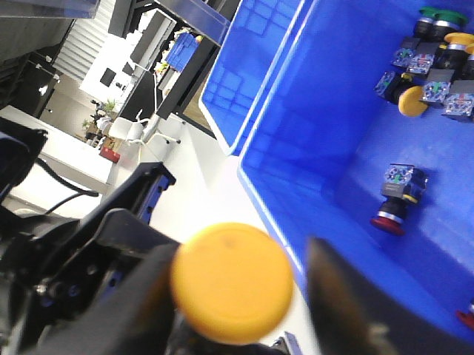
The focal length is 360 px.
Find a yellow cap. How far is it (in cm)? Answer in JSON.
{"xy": [232, 275], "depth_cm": 9.9}
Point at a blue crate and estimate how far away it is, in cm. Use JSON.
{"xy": [324, 140], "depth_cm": 52.8}
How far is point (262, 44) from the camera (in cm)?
91.8
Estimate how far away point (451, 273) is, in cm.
35.7
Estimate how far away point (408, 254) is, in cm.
40.6
